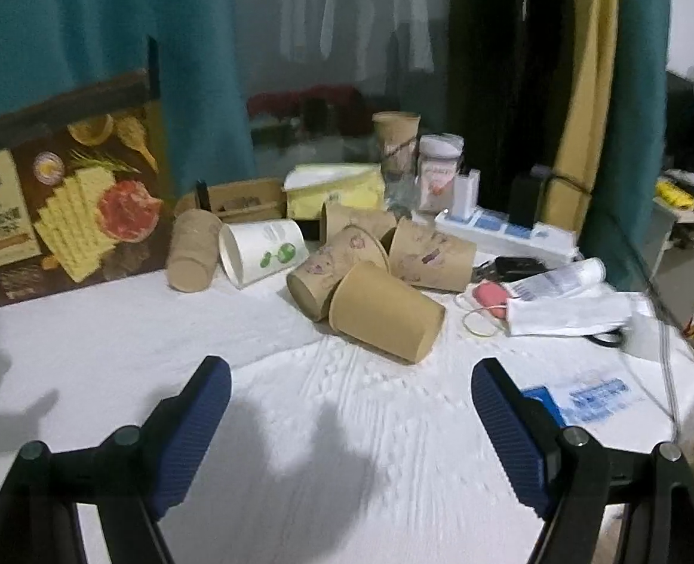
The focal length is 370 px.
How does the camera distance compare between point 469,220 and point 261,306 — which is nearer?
point 261,306

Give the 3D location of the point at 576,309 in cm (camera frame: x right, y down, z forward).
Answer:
(23.9, 3.2, 32.9)

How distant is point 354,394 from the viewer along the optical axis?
11.42 inches

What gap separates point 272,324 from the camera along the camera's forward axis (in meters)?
0.37

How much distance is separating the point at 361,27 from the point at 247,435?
3.681 feet

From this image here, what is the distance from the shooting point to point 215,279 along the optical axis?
1.440ft

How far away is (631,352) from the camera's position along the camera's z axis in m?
0.29

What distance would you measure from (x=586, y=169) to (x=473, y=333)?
0.72 meters

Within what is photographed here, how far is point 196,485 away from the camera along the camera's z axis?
217mm

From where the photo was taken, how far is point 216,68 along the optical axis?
423 millimetres

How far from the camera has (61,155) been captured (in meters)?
0.33

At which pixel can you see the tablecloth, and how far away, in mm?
(343, 459), 240 mm

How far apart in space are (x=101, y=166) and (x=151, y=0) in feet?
0.83

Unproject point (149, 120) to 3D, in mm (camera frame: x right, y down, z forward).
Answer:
(-241, -191, 364)

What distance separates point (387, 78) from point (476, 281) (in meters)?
0.94

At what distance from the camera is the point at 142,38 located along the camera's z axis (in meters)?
0.38

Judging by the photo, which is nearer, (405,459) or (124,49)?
(405,459)

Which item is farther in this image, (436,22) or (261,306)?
(436,22)
